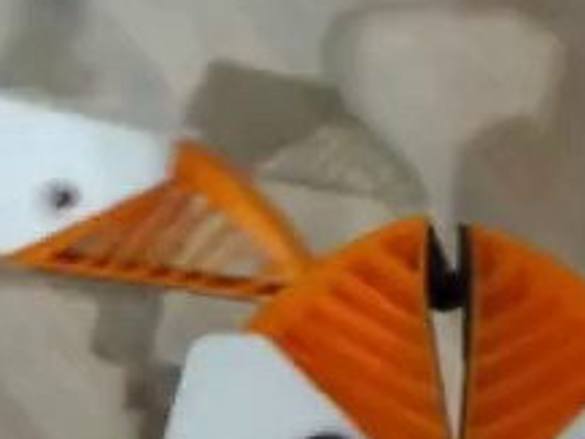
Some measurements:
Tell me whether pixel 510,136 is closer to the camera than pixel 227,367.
No.

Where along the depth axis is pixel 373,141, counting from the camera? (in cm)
41.5 centimetres.

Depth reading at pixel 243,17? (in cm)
41.6 centimetres.

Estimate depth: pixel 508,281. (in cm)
17.3 centimetres.

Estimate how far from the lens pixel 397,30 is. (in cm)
40.2 centimetres.

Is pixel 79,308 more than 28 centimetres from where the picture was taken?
Yes.

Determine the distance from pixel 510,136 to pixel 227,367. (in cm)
26.2 centimetres.

